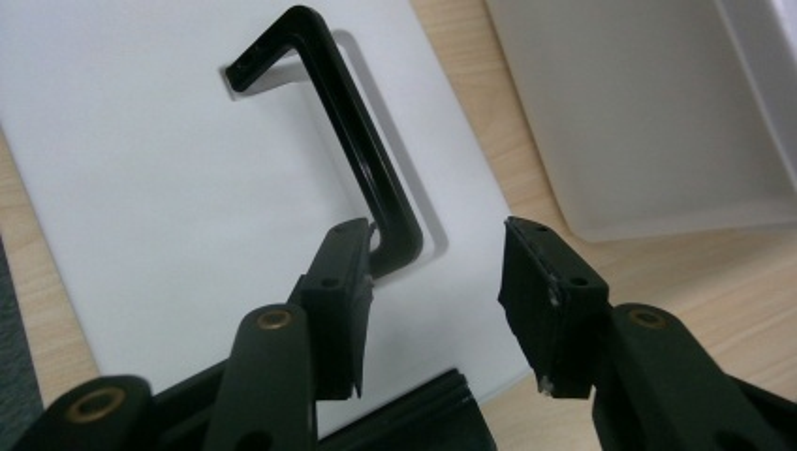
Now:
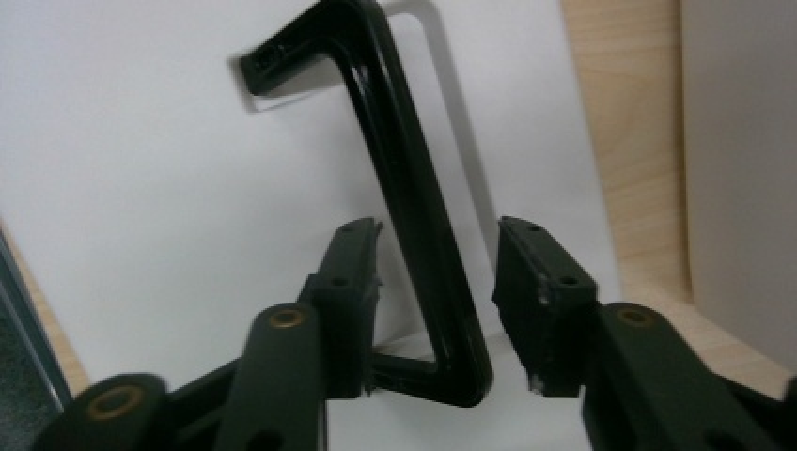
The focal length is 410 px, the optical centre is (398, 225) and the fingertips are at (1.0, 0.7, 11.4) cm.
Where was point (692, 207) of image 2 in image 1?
[547, 165]
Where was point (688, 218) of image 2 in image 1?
[547, 173]
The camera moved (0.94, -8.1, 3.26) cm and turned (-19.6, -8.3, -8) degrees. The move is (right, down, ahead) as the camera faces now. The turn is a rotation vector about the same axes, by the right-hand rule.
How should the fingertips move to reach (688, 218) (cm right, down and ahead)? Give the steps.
Match in image 1: (547, 173)
Lens distortion: small
Corrected for the turn = (547, 173) rotated by (19.6, 8.3, 8) degrees = (657, 39)
Shift in y = 39 - 218 = -179 px
Pixels from centre = 39 - 225 = -186 px
Depth = (focal length * move down - pixels from centre * move ahead) / shift = (410 * (-8.1) - (-186) * 3.26) / (-179) = (-3321 - (-606.36)) / (-179) = -2714.64 / (-179) = 15.2 cm
Right of the camera = (x - centre x) * depth / focal length = (688 - 398) * 15.2 / 410 = 10.8 cm
Down from the camera = (y - centre y) * depth / focal length = (218 - 225) * 15.2 / 410 = -0.3 cm
Offset = (right, down, depth) - fingertips = (10.8, -0.3, 15.2) - (1.0, 0.7, 11.4) = (9.8, -1.0, 3.8) cm
Between the fingers? no
